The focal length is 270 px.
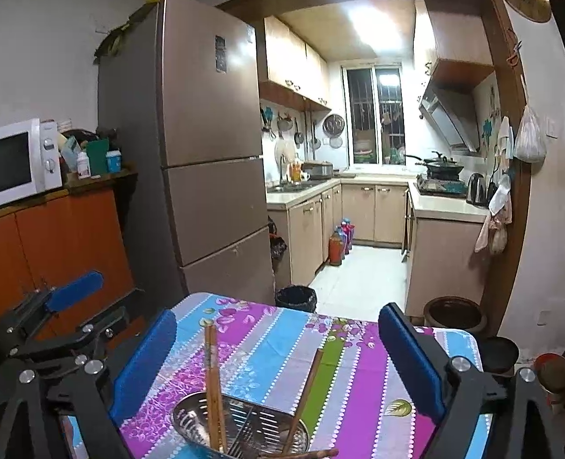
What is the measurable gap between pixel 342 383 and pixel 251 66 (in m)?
1.273

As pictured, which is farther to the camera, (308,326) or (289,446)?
(308,326)

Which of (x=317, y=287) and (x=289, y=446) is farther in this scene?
(x=317, y=287)

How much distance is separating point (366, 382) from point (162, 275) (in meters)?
0.855

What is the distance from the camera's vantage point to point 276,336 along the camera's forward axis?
0.561 m

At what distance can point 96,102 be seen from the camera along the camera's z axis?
1.010 meters

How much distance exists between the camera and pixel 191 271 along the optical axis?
0.926 meters

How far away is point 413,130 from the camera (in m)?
2.885

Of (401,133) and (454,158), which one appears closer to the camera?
(454,158)

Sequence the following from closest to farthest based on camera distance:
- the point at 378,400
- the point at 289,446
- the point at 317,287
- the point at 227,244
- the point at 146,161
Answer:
1. the point at 289,446
2. the point at 378,400
3. the point at 146,161
4. the point at 227,244
5. the point at 317,287

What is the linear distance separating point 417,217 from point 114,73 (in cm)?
170.4

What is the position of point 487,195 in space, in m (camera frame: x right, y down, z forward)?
(1.317, -0.229, 1.360)

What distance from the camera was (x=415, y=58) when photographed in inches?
85.22

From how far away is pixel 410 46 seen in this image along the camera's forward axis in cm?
221.1

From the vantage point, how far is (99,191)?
2.651 feet

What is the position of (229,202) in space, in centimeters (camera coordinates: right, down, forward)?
(-21.5, -11.0, 107.9)

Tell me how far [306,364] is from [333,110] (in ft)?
10.806

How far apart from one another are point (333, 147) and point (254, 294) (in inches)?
100.90

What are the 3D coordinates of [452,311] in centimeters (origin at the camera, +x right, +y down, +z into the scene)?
(100.4, 47.1, 130.6)

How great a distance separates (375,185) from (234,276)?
219.5cm

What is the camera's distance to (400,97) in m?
2.892

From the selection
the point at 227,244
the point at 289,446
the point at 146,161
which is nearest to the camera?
the point at 289,446

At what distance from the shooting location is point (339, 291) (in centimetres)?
217.5
